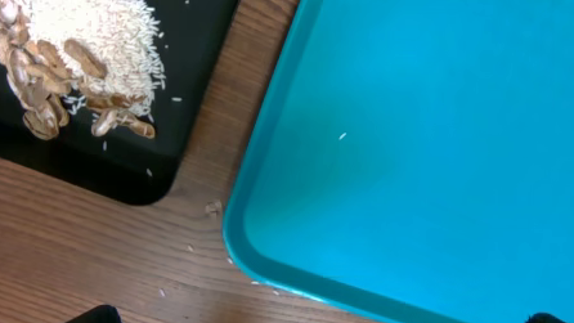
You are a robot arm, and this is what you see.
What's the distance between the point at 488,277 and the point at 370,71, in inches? 7.9
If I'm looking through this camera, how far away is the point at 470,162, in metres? 0.313
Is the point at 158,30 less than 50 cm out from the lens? yes
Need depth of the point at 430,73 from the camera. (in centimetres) 29.9
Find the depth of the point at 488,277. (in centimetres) 33.5
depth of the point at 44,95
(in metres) 0.302
